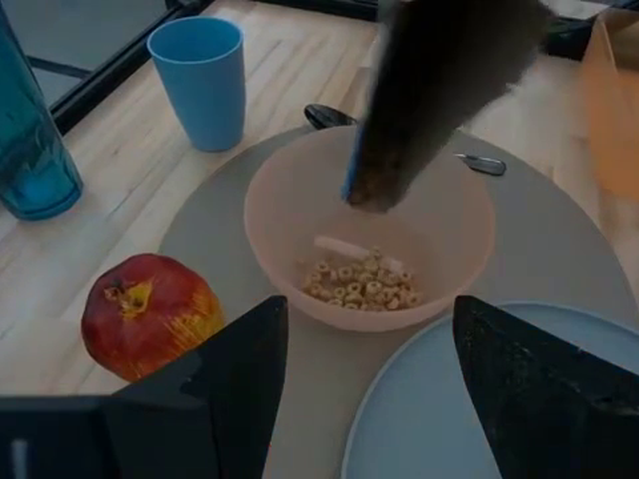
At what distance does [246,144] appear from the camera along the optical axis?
442 millimetres

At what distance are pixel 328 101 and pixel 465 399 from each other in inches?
13.63

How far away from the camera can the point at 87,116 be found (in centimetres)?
46.9

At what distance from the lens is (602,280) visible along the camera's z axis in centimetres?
33.8

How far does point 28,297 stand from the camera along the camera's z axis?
0.332 metres

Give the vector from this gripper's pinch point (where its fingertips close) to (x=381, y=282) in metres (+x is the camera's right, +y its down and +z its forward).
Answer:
(0.033, 0.013, 0.221)

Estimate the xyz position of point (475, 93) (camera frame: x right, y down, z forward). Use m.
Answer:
(0.047, -0.043, 0.126)

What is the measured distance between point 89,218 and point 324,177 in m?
0.206

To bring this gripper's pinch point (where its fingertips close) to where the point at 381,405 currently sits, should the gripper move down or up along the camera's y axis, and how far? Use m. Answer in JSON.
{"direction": "down", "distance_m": 0.085}

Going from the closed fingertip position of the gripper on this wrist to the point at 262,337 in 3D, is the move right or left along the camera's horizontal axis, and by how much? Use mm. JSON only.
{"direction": "left", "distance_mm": 26}

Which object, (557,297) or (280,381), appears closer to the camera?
(280,381)

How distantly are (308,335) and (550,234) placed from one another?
0.230 meters

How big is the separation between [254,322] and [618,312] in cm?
34.0

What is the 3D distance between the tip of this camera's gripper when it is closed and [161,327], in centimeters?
15.8

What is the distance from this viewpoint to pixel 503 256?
0.354 m

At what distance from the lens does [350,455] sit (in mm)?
252

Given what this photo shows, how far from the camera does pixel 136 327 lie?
0.750 feet

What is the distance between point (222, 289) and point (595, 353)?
0.906 ft

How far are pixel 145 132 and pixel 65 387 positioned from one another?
26.5 cm

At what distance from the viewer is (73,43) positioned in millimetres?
2283

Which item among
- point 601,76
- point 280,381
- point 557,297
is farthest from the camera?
point 601,76

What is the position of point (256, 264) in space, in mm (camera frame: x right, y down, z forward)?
(-50, 20, 348)

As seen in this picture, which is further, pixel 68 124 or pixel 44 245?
pixel 68 124

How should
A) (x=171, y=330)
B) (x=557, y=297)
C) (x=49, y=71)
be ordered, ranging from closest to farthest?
(x=171, y=330), (x=557, y=297), (x=49, y=71)

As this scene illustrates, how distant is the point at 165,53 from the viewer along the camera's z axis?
0.382 meters

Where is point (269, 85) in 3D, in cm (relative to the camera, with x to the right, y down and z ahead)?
(-5.8, -17.9, 50.7)

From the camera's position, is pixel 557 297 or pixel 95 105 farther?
pixel 95 105
